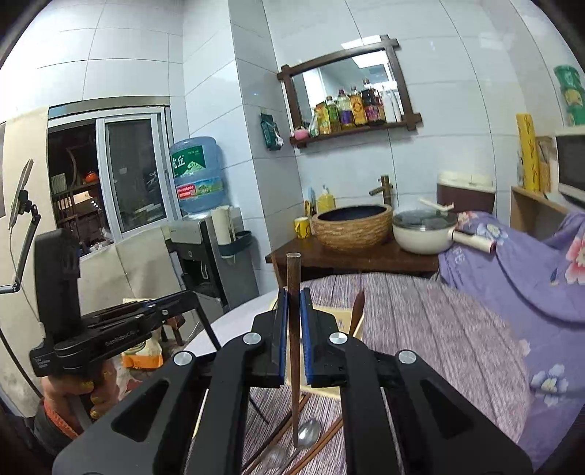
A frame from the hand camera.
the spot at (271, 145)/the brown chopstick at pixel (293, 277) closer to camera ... brown chopstick at pixel (293, 277)
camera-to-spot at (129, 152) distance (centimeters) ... 98
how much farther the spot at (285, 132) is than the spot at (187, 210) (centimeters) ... 18
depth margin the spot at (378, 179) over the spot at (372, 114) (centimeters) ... 21
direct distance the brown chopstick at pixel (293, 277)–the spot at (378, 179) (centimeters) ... 118
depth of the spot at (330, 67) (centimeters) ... 105
